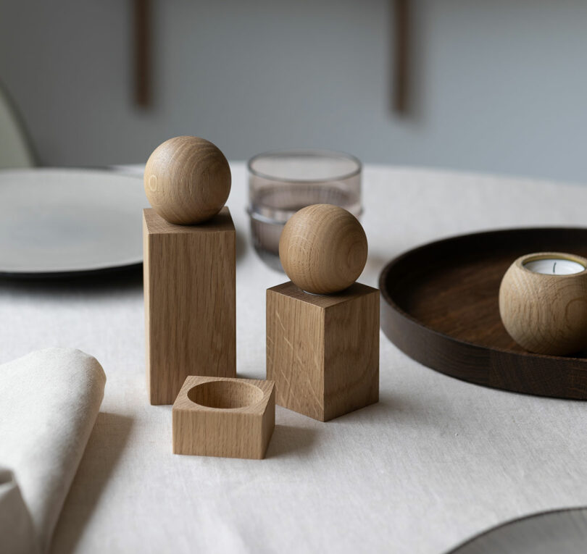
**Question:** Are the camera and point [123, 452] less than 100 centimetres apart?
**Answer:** Yes

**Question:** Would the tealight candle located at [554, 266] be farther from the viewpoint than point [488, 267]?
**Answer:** No

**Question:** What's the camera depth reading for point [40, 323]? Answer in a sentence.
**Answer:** Point [40, 323] sits about 84.6 centimetres away.

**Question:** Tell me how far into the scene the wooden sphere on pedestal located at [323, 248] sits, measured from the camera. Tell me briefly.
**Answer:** 69.8 centimetres or so.

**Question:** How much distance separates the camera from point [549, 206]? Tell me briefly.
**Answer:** Depth: 112.1 centimetres.

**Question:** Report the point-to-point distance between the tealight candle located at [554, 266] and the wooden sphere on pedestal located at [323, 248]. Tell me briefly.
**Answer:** Straight line: 16.9 centimetres.

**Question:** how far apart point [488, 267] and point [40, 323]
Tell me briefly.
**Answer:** 33.0 centimetres

